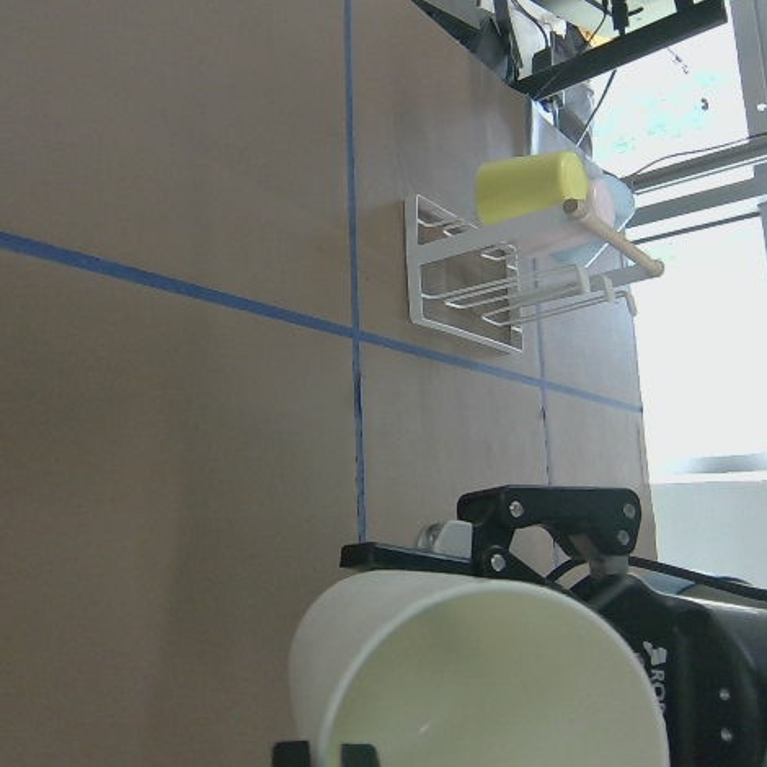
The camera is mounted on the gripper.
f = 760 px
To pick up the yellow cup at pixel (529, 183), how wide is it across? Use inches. 2.1 inches.
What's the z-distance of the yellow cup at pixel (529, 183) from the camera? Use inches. 27.3 inches.
